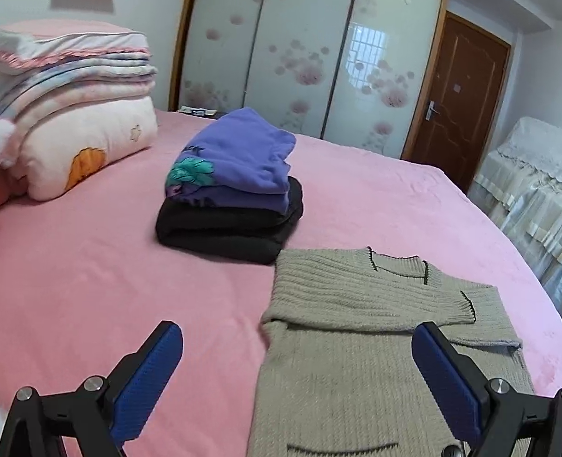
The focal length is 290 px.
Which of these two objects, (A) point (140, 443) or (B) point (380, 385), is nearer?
(A) point (140, 443)

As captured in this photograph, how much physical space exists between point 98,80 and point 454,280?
1.127m

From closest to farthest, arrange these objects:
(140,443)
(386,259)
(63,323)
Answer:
(140,443) < (63,323) < (386,259)

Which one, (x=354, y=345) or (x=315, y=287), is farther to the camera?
(x=315, y=287)

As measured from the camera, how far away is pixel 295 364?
34.8 centimetres

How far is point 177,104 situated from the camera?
235.4 centimetres

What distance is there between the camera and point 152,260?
1.600 ft

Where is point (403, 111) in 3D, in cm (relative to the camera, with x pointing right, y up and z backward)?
(100.6, 99.1, -207.4)

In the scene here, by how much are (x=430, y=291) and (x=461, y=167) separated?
2963mm

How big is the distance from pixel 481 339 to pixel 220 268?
0.518 meters

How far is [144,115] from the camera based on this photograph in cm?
93.4

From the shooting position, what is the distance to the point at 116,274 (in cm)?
43.6

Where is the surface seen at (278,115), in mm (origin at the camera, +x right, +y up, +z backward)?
(-28, 955, -2275)

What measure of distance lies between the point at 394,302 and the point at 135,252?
19.57 inches

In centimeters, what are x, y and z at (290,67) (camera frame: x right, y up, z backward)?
(6.0, 131.4, -206.9)

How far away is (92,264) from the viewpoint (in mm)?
439

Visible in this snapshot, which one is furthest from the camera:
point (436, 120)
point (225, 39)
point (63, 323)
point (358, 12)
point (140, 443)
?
point (436, 120)

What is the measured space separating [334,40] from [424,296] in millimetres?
2149

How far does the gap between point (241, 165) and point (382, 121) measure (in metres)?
2.028

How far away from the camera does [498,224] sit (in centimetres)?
140.5

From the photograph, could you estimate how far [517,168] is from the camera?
139.4 cm

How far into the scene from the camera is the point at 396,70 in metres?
1.921

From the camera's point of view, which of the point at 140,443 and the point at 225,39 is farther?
the point at 225,39
